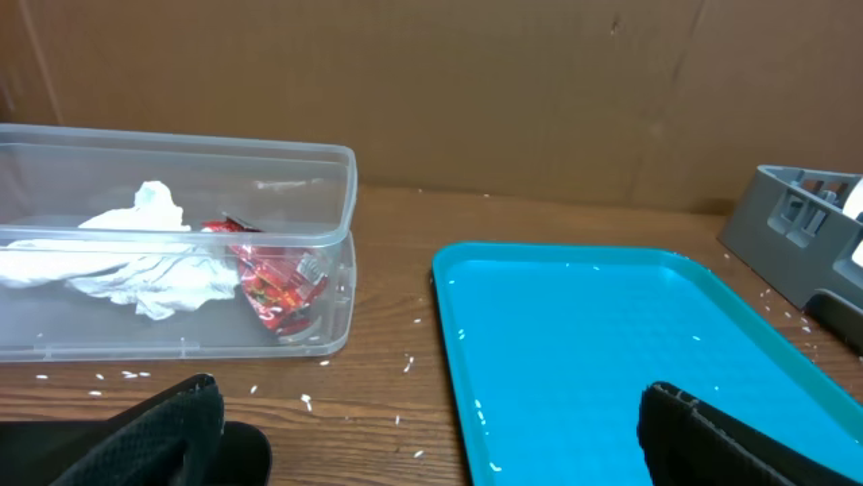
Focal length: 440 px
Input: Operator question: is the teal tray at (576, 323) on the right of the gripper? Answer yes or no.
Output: Yes
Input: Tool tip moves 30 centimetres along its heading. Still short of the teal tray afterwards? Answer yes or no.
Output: No
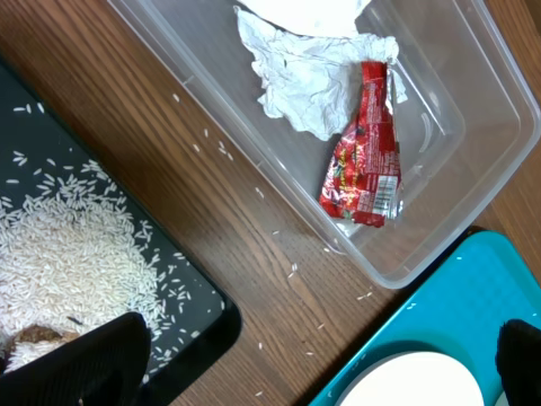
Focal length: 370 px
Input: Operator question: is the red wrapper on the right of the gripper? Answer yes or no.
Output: Yes
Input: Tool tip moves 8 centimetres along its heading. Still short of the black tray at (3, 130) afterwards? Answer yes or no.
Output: Yes
